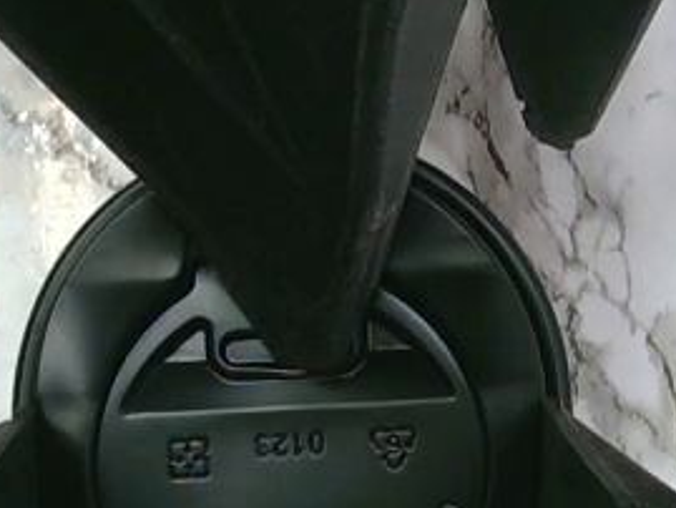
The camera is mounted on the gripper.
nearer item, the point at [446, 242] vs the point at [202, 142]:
the point at [202, 142]
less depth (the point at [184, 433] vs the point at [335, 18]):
the point at [335, 18]
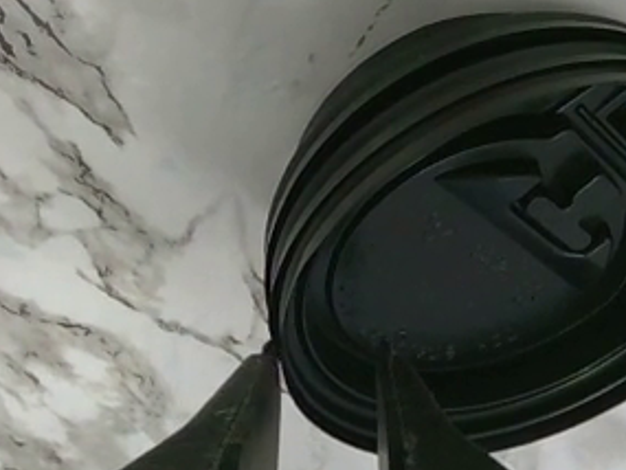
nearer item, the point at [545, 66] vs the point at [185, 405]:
the point at [545, 66]
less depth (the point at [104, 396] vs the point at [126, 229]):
the point at [126, 229]
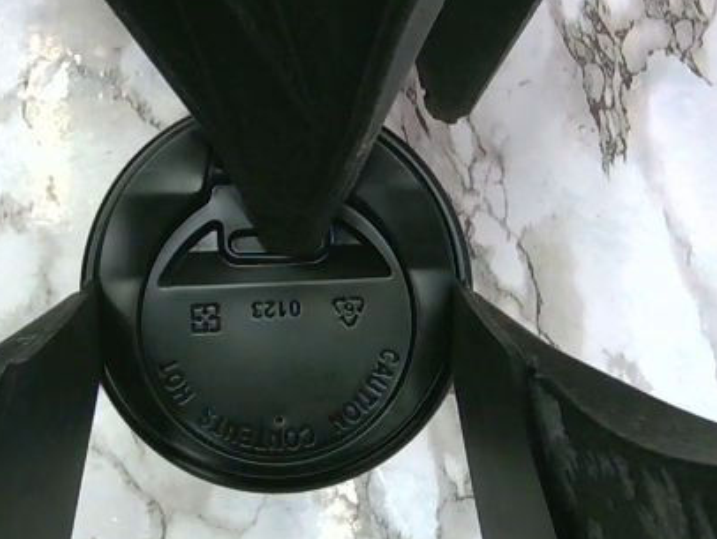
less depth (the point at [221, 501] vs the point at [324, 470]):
the point at [324, 470]
